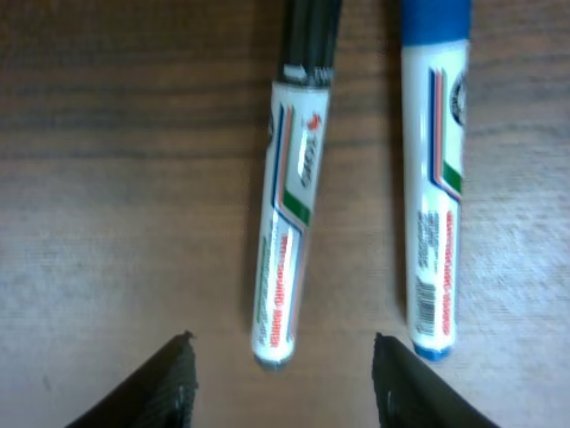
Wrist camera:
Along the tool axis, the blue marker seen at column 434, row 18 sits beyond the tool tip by 2.6 centimetres.
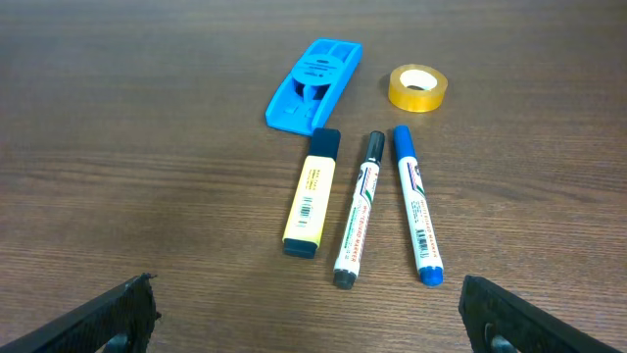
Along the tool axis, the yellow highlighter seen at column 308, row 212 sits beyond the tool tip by 12.2 centimetres.
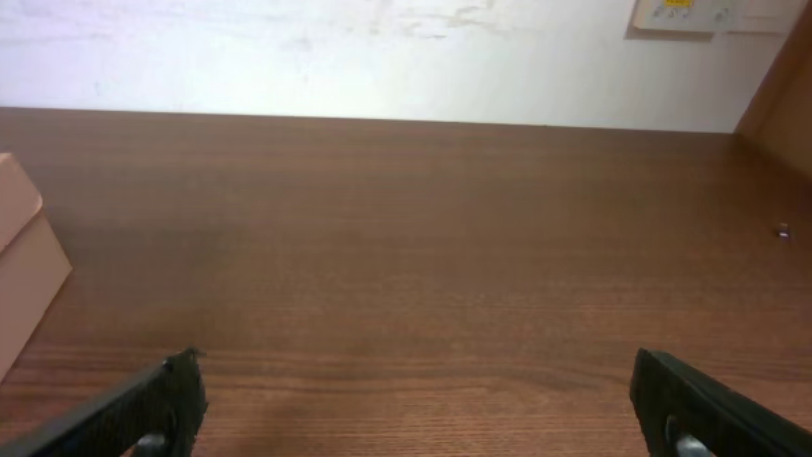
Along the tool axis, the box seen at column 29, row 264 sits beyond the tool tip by 17.3 centimetres.
